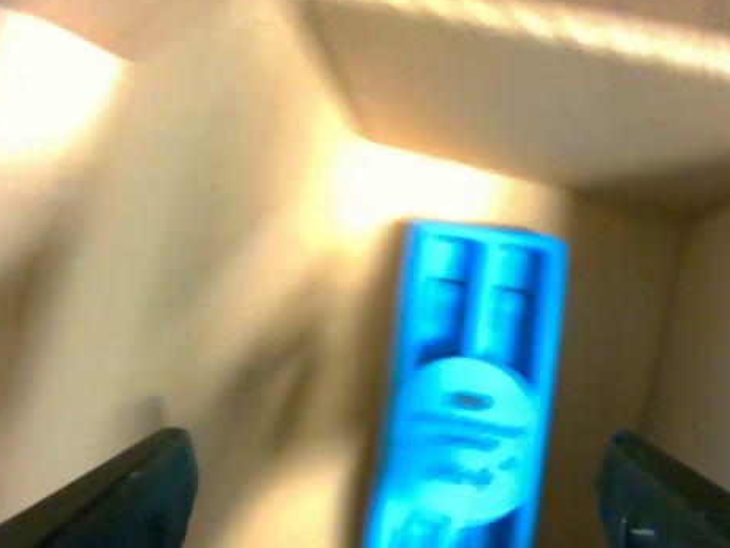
more distant: pixel (472, 526) or pixel (379, 222) = Pixel (379, 222).
front-most of pixel (11, 97), pixel (594, 38) = Pixel (594, 38).
range to pixel (173, 437) = 9 cm.
Euclidean distance pixel (486, 213) to pixel (594, 38) = 10 cm.
Distance (pixel (379, 222), pixel (11, 97)) = 15 cm.
